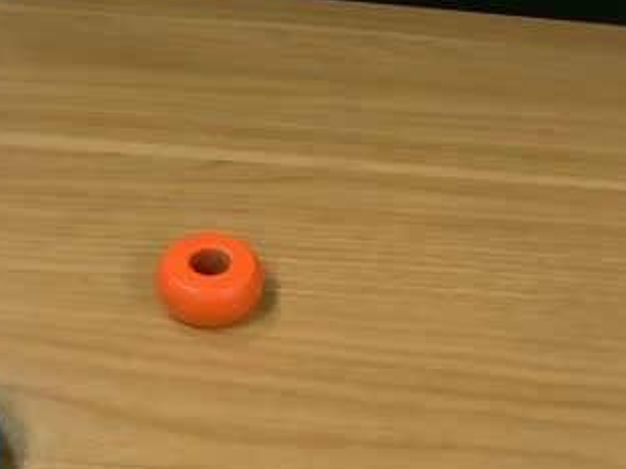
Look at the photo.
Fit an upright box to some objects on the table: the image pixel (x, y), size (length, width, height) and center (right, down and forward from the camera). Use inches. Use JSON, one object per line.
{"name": "red ring", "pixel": [205, 279], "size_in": [1.7, 1.4, 0.8], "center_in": [-1.6, 0.9, 12.6]}

